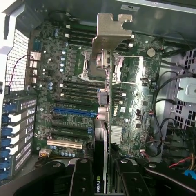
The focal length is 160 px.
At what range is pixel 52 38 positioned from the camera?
1.236 ft

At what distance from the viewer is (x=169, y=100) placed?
0.414 m

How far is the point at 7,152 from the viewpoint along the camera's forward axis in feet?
0.907

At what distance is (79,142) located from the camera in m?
0.399

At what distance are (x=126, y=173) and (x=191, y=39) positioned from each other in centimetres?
39.2

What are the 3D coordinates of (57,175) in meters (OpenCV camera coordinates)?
(-0.023, 0.045, 0.091)

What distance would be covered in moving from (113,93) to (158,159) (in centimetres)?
19.9

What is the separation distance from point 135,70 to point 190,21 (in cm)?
14.7

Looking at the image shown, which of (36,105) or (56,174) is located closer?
(56,174)

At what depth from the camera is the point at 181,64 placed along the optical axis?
41.4 centimetres

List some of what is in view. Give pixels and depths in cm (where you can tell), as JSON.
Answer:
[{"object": "processor socket", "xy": [94, 64]}, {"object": "green motherboard", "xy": [135, 94], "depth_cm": 39.7}]

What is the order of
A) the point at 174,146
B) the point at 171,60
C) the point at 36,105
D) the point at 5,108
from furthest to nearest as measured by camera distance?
the point at 171,60
the point at 36,105
the point at 174,146
the point at 5,108

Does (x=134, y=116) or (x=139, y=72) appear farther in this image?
(x=134, y=116)

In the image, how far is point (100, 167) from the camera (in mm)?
127

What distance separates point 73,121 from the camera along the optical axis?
396 millimetres

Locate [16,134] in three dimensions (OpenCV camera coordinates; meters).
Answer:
(-0.152, 0.067, 0.291)

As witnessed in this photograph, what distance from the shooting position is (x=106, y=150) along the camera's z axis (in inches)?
5.10

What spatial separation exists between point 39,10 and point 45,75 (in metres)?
0.138
